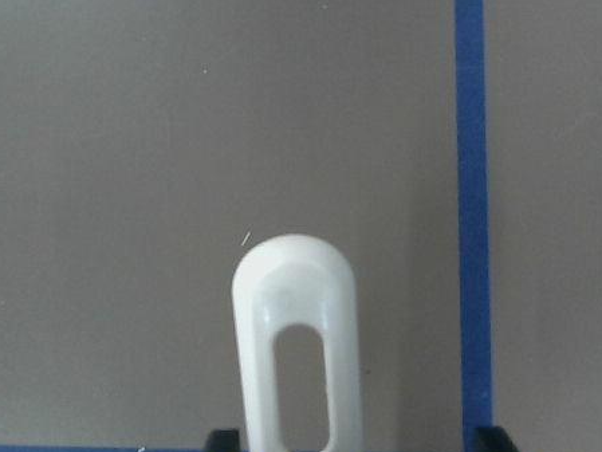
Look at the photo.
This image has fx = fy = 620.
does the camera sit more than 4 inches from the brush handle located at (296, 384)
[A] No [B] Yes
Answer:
[B] Yes
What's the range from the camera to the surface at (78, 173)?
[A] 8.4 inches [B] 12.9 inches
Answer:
[A] 8.4 inches
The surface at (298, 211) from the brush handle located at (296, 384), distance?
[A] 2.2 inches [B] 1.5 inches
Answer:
[A] 2.2 inches
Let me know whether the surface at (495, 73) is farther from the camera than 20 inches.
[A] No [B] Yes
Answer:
[A] No
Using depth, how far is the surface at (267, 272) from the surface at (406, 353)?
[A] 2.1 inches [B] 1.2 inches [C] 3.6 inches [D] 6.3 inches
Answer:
[A] 2.1 inches
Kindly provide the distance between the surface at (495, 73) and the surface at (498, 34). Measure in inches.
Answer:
0.5 inches
